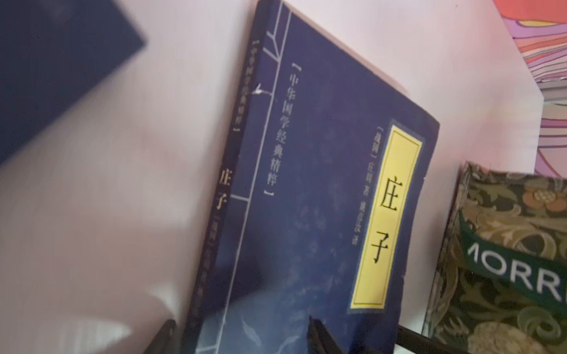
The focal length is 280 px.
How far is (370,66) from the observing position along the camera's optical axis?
16.2 centimetres

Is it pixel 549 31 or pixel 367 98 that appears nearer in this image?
pixel 367 98

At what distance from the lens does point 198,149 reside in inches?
3.62

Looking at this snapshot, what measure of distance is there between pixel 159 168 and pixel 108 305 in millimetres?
42

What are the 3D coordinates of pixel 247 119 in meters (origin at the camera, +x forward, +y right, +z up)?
(0.096, -0.013, 0.019)

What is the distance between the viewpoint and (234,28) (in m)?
0.097

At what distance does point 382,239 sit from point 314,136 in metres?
0.081

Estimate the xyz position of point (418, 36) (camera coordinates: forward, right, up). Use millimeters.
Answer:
(200, 87, 87)

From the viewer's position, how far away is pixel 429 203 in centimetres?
24.6

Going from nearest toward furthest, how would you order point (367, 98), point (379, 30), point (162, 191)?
point (162, 191) < point (367, 98) < point (379, 30)

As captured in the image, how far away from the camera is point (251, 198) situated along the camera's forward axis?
10.1 cm

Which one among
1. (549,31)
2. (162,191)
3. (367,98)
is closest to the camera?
(162,191)

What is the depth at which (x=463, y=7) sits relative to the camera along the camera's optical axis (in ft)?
0.856

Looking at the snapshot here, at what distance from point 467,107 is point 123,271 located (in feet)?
1.044

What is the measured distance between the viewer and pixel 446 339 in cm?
25.6

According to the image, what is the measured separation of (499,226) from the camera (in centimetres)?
26.6

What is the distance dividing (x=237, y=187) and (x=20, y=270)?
65 millimetres

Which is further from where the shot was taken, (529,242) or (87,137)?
(529,242)

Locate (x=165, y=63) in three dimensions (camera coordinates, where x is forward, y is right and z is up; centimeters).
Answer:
(8.0, -3.6, 3.3)

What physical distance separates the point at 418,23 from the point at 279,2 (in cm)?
13.6

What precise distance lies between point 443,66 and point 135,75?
0.784 ft

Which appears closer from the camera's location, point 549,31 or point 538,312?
point 538,312

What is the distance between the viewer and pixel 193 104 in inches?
3.48
